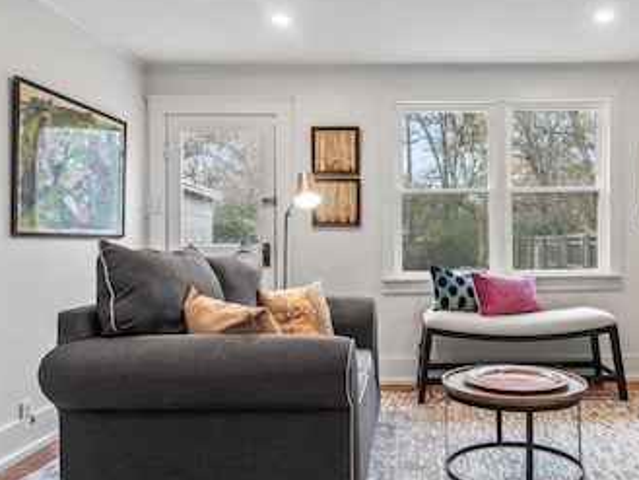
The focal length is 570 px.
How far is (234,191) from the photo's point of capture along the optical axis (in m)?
4.46

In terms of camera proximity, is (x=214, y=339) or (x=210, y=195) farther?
(x=210, y=195)

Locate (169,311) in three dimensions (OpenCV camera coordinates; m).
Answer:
(-0.52, 0.26, 2.19)

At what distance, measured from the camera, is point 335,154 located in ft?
14.2

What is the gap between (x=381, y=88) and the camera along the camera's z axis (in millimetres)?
4280

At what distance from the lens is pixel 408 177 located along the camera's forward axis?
14.3 ft

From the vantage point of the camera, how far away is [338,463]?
185cm

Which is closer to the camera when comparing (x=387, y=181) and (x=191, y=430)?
(x=191, y=430)

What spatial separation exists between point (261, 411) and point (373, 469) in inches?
37.9

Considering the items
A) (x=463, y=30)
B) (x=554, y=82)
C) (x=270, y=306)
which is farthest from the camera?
(x=554, y=82)

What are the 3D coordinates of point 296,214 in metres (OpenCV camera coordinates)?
(-0.15, -0.19, 4.36)

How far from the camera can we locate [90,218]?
3709 millimetres

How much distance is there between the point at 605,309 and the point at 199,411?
10.6ft

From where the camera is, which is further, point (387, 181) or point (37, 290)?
point (387, 181)

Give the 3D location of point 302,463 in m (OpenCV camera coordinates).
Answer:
(-0.05, 0.72, 1.87)

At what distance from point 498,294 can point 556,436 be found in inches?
45.3

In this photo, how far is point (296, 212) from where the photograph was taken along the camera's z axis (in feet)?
14.3

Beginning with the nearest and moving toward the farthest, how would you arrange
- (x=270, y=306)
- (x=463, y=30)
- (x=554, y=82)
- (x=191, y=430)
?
(x=191, y=430) → (x=270, y=306) → (x=463, y=30) → (x=554, y=82)

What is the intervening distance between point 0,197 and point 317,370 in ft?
6.56

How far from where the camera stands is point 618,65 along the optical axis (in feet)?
13.0

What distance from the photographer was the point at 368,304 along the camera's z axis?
3097 millimetres

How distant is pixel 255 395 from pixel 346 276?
2.51 m

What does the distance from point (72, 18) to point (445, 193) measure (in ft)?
8.62
